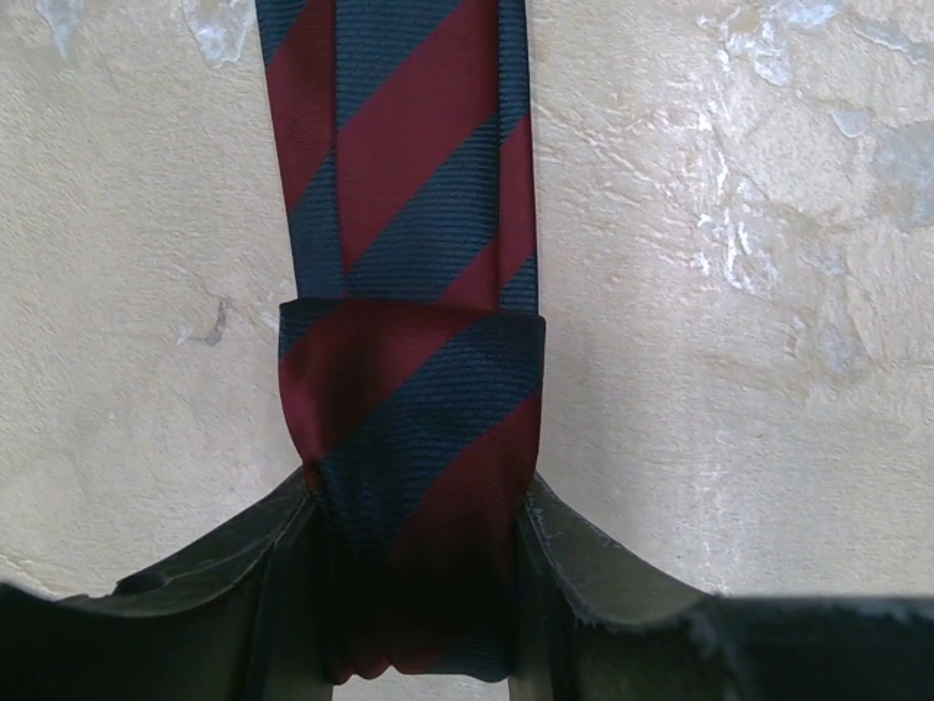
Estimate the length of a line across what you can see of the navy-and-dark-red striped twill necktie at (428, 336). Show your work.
Real size: about 5.3 cm
Edges: (279, 346), (544, 330)
Apparent size = sqrt((544 - 279)^2 + (346 - 330)^2) = 265 px
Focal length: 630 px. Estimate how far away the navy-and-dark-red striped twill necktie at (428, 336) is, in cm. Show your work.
Depth = focal length * real size / apparent size = 630 * 5.3 / 265 = 12.6 cm
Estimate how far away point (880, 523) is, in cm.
15.7
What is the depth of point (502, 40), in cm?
14.1
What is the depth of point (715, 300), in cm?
15.1
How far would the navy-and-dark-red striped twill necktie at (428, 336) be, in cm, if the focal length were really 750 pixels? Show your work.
Depth = focal length * real size / apparent size = 750 * 5.3 / 265 = 15.0 cm
